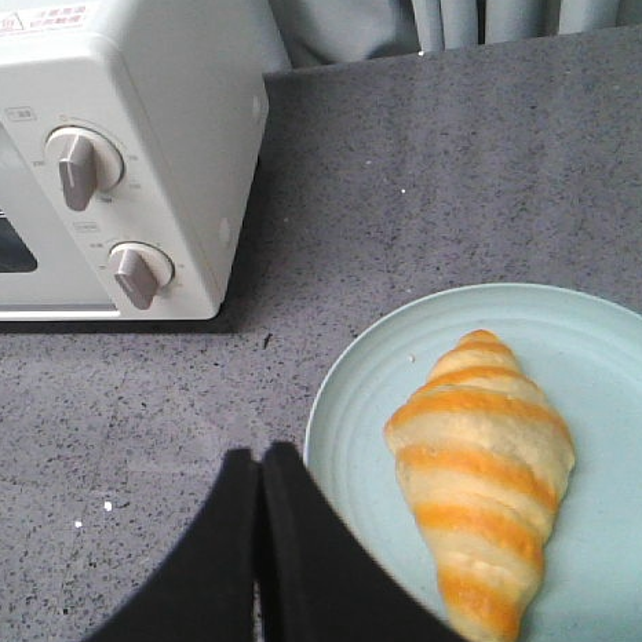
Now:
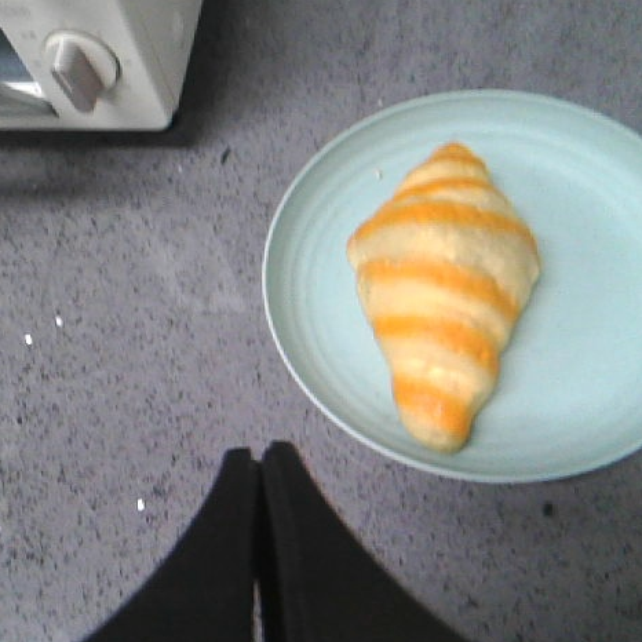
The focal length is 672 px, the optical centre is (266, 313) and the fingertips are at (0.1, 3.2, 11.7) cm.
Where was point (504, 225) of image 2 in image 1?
[536, 413]
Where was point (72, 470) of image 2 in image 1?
out of view
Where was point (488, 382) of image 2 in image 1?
[534, 577]
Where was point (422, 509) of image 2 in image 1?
out of view
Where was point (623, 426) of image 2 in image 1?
out of view
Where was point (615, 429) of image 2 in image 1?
out of view
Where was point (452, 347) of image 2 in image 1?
[495, 540]
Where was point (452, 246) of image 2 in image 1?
[486, 435]
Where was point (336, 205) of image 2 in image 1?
[373, 390]
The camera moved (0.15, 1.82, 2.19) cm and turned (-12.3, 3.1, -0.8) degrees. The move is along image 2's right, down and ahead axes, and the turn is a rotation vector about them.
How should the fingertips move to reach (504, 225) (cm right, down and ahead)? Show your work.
Match in image 1: (536, 413)
Lens distortion: small
Corrected for the turn = (536, 413) rotated by (12.3, -3.1, 0.8) degrees = (492, 271)
Parallax in y = 271 − 225 = 46 px
Pixels from centre = 271 − 313 = -42 px
Depth = (focal length × move down − pixels from centre × move ahead) / parallax = (672 × 1.82 − (-42) × 2.19) / 46 = (1223.04 − (-91.98)) / 46 = 1315.02 / 46 = 28.6 cm
Right of the camera = (x − centre x) × depth / focal length = (504 − 266) × 28.6 / 672 = 10.1 cm
Down from the camera = (y − centre y) × depth / focal length = (225 − 313) × 28.6 / 672 = -3.7 cm
Offset = (right, down, depth) − fingertips = (10.1, -3.7, 28.6) − (0.1, 3.2, 11.7) = (10.0, -6.9, 16.9) cm
Would the fingertips close on that exact spot? no
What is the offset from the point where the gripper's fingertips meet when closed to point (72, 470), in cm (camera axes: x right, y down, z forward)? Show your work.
Match in image 1: out of view, so can't triangulate
Depth ≈ 32.2 cm
Right of the camera = (x − centre x) × depth / focal length = (72 − 266) × 32.2 / 672 = -9.3 cm
Down from the camera = (y − centre y) × depth / focal length = (470 − 313) × 32.2 / 672 = 7.5 cm
Offset = (right, down, depth) − fingertips = (-9.3, 7.5, 32.2) − (0.1, 3.2, 11.7) = (-9.4, 4.3, 20.5) cm
Would the fingertips close on that exact spot? no
